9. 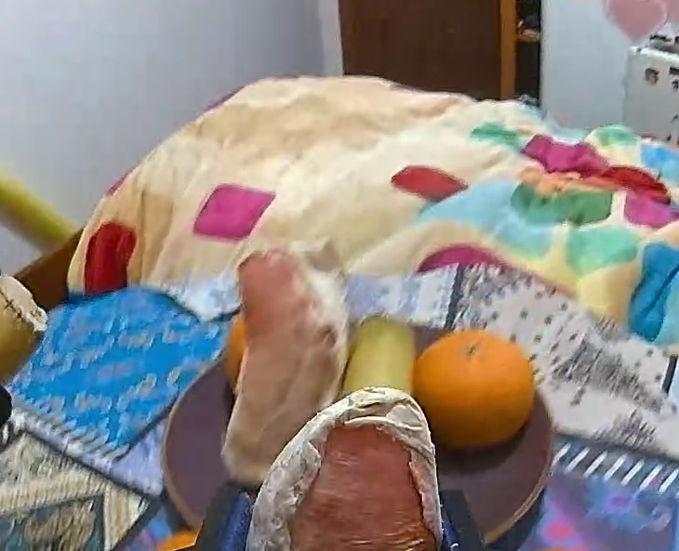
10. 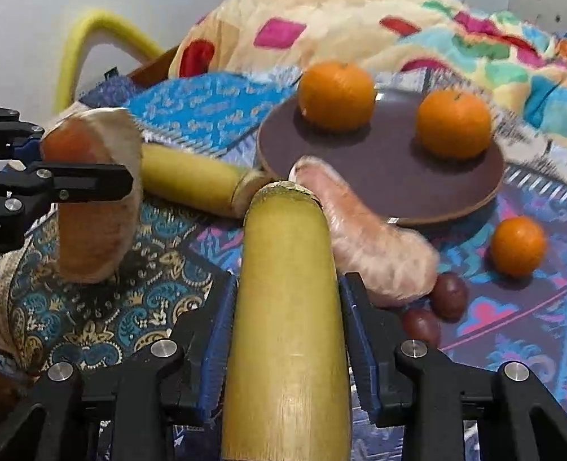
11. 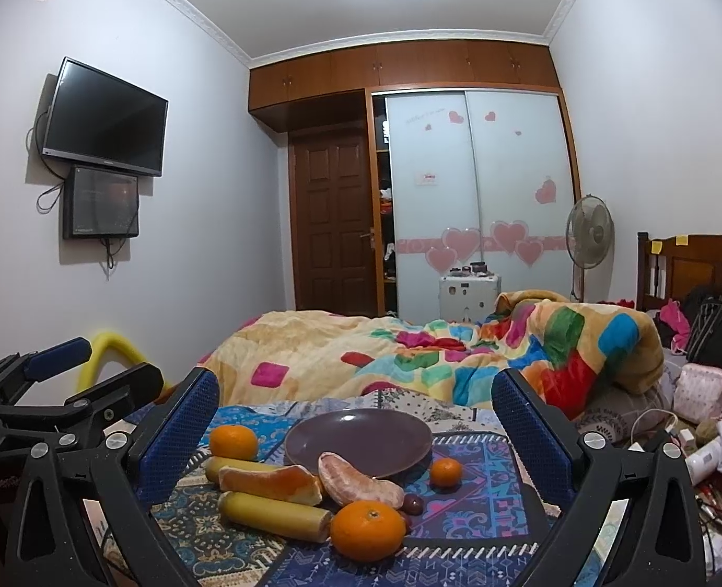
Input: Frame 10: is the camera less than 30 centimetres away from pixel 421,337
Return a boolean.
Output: true
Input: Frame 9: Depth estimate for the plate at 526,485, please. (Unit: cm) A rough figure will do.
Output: Estimated at 23 centimetres.
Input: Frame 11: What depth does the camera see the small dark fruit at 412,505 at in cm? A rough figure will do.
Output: Close to 28 centimetres.
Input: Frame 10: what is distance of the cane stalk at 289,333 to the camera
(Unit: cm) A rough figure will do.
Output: Somewhere near 9 centimetres.
